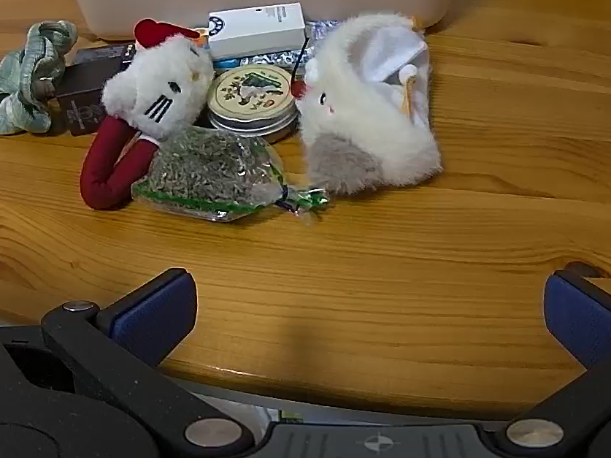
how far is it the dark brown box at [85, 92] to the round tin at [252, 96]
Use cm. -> ~10.0 centimeters
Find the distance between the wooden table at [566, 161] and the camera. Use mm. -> ~294 millimeters
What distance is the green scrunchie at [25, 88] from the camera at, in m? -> ~0.271 meters
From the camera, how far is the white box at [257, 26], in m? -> ~0.315 meters
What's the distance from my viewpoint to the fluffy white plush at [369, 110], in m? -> ~0.259 meters
